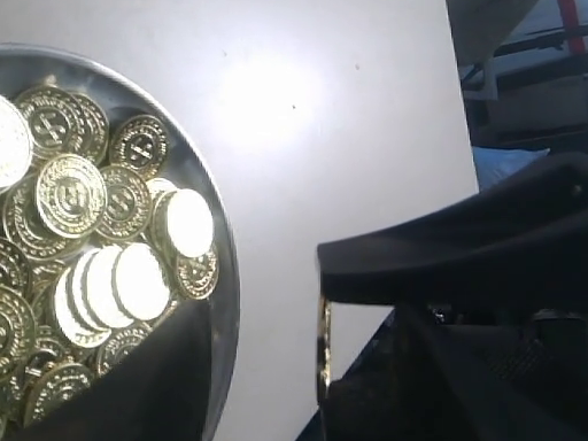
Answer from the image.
Looking at pixel (284,416) and pixel (554,426), what sits nearer the lens is pixel (554,426).
Between pixel (439,120) and pixel (295,294), the lens is nearest to pixel (295,294).
A string stretched from pixel (280,148) to pixel (554,426) would measure 32.2 cm.
How much farther pixel (338,37) is than pixel (280,148) from the camera: 9.4 cm.
Pixel (246,140) is at a depth of 35.2 cm.
